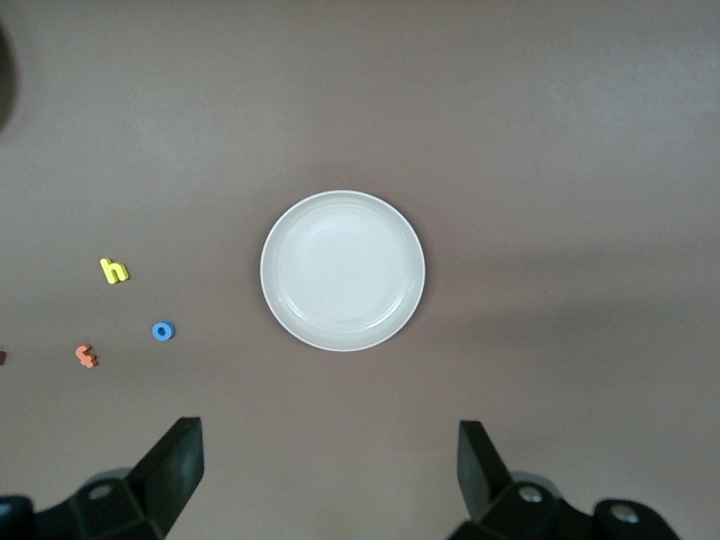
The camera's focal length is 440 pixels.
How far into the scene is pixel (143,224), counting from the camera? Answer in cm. The depth is 54.1 cm.
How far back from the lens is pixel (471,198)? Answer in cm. It's 52.9 cm away.
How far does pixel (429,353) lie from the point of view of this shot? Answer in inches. 22.4 in.
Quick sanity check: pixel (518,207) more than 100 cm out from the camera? No
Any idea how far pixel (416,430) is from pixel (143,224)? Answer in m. approx 0.446 m
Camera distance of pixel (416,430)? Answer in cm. Estimated at 59.0 cm.
